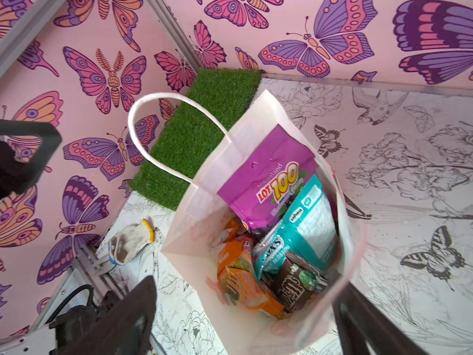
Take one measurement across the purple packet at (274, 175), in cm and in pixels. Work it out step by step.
Physical size ≈ 12.2 cm
Edge pixels: (238, 216), (303, 144)
Size in pixels = √((303 - 238)² + (216 - 144)²) = 97 px
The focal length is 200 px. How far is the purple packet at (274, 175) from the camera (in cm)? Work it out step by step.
Depth = focal length · physical size / size in pixels = 200 · 12.2 / 97 = 25.2 cm
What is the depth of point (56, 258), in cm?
62.0
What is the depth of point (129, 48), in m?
0.607
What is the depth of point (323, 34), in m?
0.461
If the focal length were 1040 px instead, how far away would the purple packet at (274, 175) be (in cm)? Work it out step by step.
Depth = focal length · physical size / size in pixels = 1040 · 12.2 / 97 = 130.8 cm
